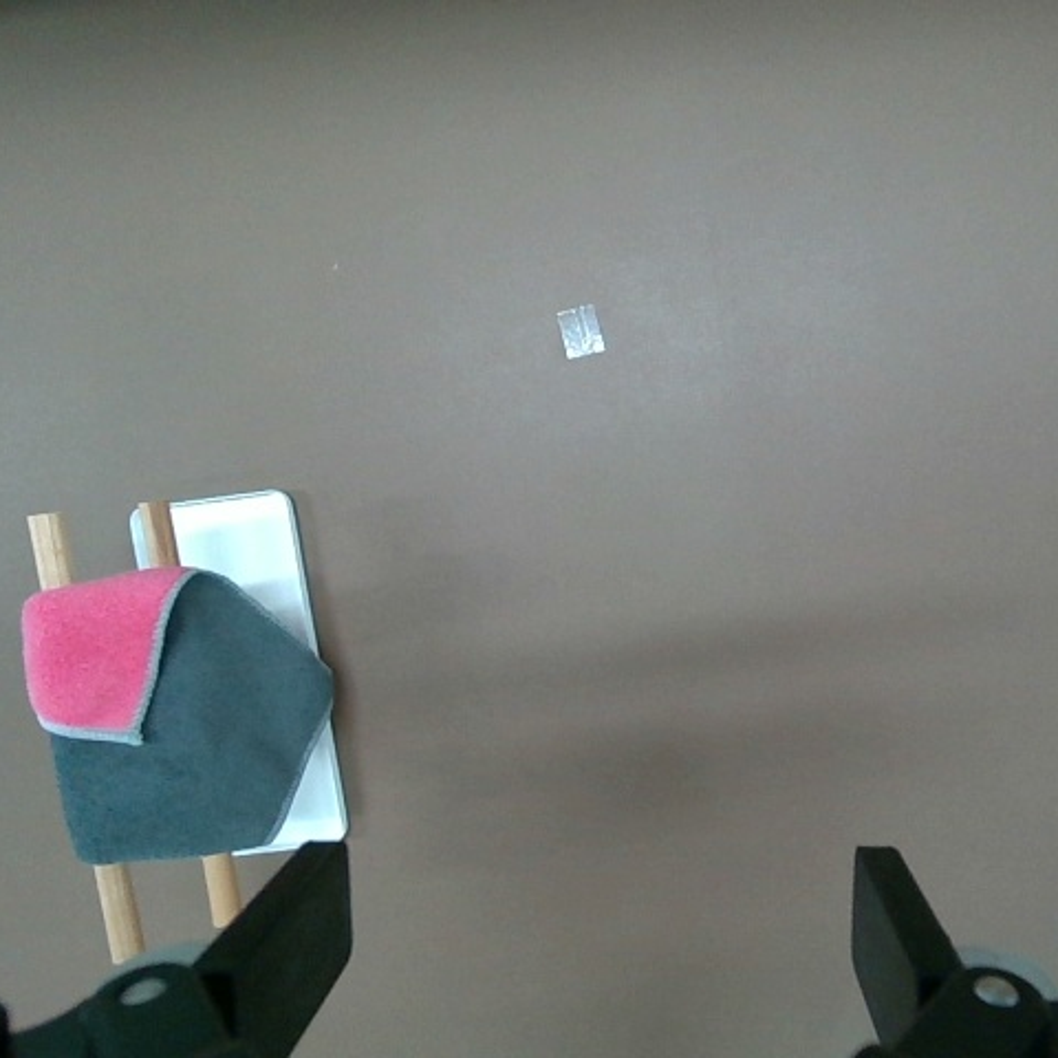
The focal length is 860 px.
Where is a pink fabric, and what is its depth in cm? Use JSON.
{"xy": [91, 633], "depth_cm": 42.8}
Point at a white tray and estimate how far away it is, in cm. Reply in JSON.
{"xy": [243, 538], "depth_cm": 55.7}
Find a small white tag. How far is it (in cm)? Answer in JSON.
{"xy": [580, 331], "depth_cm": 54.3}
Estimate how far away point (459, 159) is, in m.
0.535
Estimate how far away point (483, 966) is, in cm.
58.5
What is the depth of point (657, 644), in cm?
56.0
